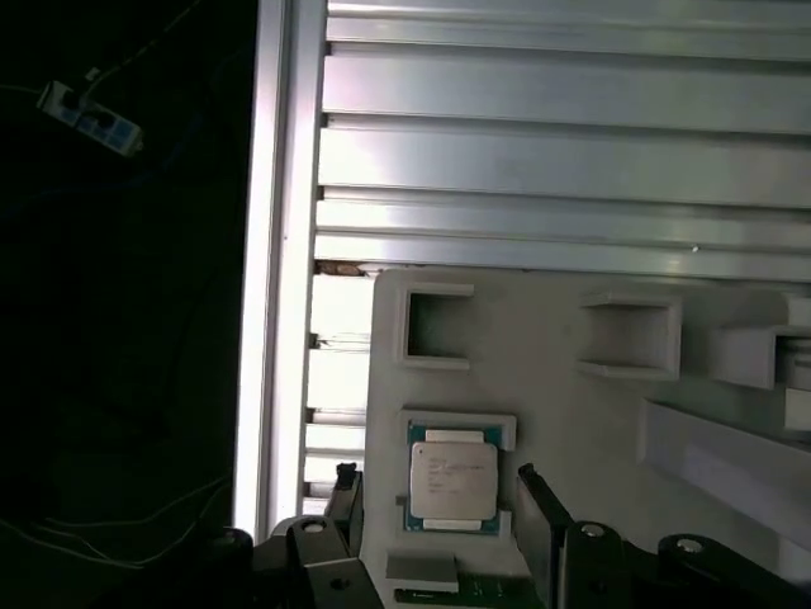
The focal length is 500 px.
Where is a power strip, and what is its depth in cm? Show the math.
Position in the image: (122, 136)
Edges: (44, 93), (141, 147)
Span in the image = √((141 - 44)² + (147 - 93)²) = 111 px
Real span ≈ 24.8 cm
Distance = focal length × real span / span in the image = 500 × 24.8 / 111 = 111.7 cm
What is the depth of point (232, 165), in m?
1.08
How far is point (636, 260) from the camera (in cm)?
26.6
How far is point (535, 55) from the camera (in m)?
0.27
